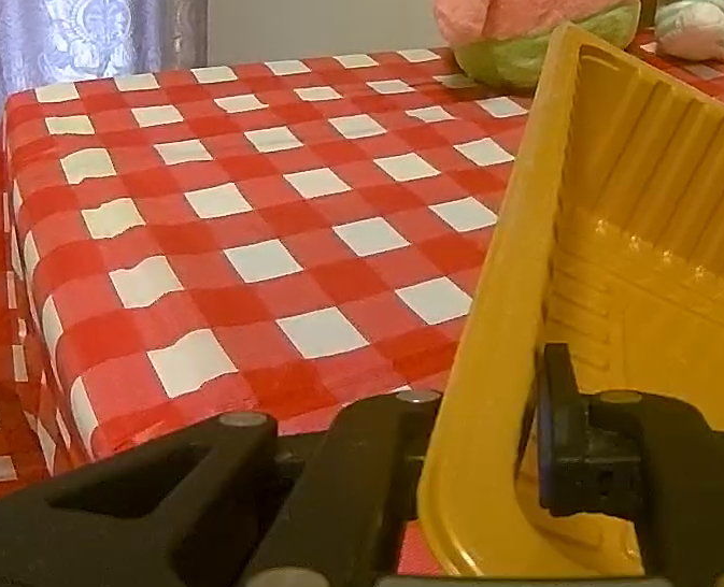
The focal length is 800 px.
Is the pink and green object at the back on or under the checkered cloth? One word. On
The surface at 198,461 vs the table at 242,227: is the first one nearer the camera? yes
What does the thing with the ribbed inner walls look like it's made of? Molded plastic
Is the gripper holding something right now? Yes, it has hold of the edge of a yellow tray.
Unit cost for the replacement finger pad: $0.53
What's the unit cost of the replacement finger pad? The replacement finger pad costs $0.53 per unit.
